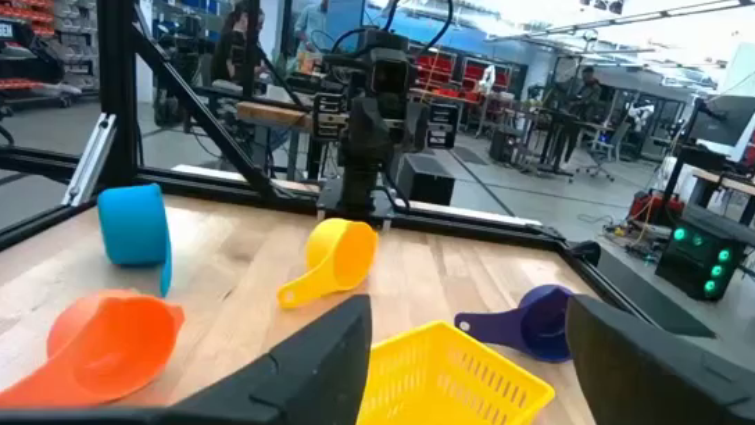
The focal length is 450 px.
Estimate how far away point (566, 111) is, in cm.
513.8
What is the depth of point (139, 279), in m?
0.455
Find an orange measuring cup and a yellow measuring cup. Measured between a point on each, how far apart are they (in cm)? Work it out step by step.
Orange measuring cup: pixel (115, 329), depth ≈ 30.4 cm
Yellow measuring cup: pixel (343, 239), depth ≈ 49.3 cm
Gap across the image ≈ 13.6 cm
Depth gap = 49.3 − 30.4 = 18.9 cm
Total distance = √(gap across the image² + depth gap²) = √(13.6² + 18.9²) = 23.3 cm
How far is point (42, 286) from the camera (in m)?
0.412
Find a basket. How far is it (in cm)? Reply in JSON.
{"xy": [451, 404], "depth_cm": 36.6}
